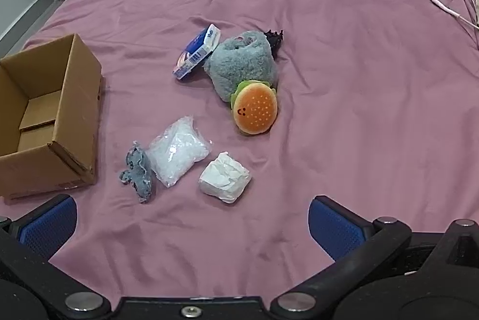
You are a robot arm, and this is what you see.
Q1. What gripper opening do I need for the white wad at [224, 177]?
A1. ~4.5 centimetres

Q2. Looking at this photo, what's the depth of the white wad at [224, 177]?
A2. ~35.8 centimetres

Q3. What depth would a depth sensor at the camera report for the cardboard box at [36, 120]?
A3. ~54.1 centimetres

